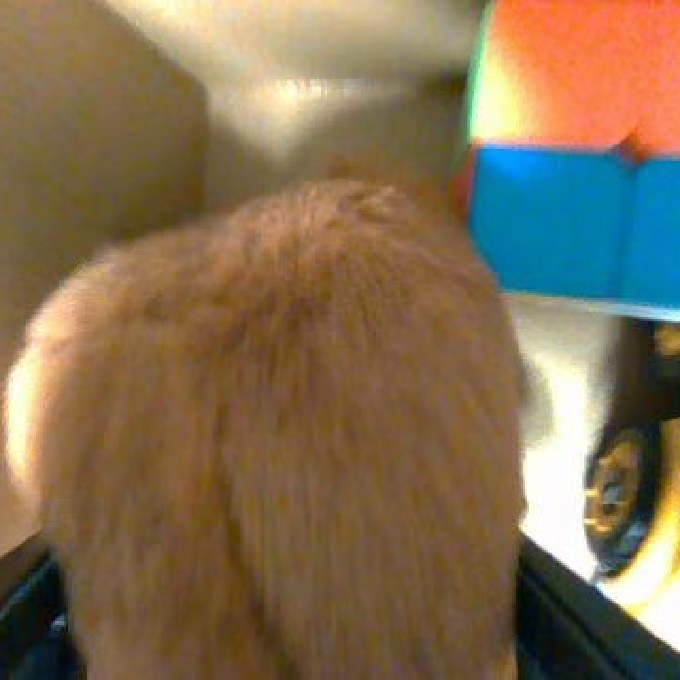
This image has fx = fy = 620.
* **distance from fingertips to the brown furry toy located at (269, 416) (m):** 0.034
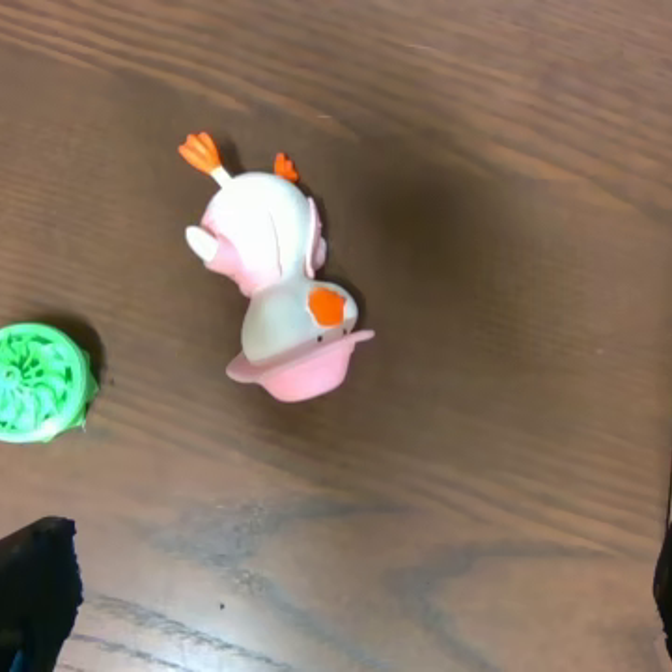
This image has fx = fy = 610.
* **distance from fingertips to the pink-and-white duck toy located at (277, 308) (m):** 0.168
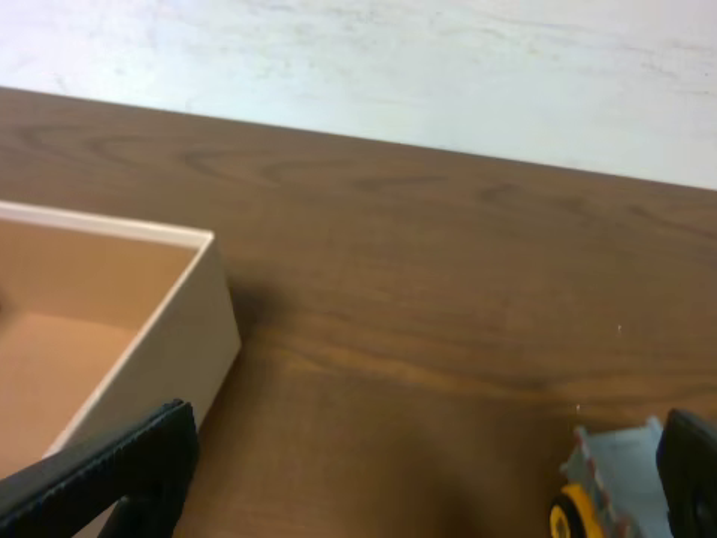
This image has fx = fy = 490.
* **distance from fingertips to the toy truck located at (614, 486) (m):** 0.174
